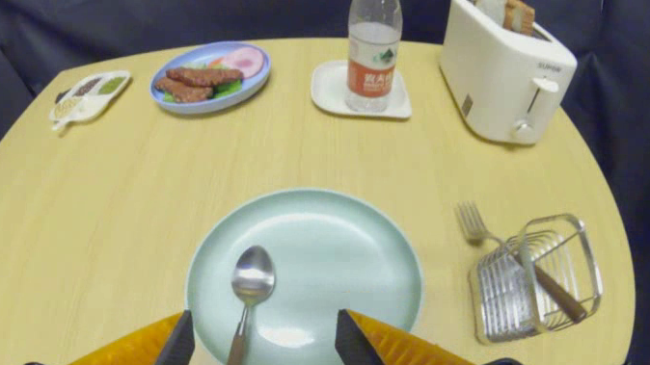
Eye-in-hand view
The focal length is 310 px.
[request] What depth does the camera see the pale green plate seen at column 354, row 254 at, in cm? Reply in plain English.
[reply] Seen from the camera, the pale green plate seen at column 354, row 254 lies at a depth of 27.6 centimeters.
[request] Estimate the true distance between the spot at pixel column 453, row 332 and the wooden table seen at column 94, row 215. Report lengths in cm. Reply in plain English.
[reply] From the spot at pixel column 453, row 332 to the wooden table seen at column 94, row 215 it is 41.6 centimeters.
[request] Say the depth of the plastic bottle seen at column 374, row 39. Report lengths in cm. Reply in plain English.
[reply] The plastic bottle seen at column 374, row 39 sits 30.7 centimeters from the camera.
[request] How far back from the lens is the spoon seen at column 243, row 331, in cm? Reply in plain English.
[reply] The spoon seen at column 243, row 331 lies at roughly 21.2 centimeters from the camera.
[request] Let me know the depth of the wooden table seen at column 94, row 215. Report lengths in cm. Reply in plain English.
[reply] The picture puts the wooden table seen at column 94, row 215 at a depth of 29.6 centimeters.
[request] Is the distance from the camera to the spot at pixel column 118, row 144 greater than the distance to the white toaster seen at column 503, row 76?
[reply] yes
